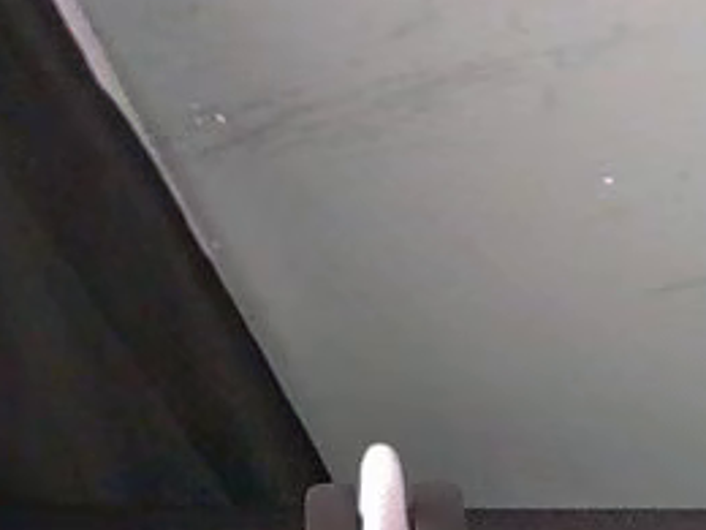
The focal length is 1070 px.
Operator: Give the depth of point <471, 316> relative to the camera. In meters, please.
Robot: Maybe 0.902 meters.
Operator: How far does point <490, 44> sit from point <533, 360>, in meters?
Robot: It comes to 0.273 meters.
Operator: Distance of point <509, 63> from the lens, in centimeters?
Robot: Estimated at 75.8 centimeters.
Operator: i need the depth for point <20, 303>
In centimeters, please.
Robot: The depth is 97.7 centimeters.
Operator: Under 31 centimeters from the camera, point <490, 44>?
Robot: no
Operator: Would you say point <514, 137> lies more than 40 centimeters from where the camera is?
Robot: yes
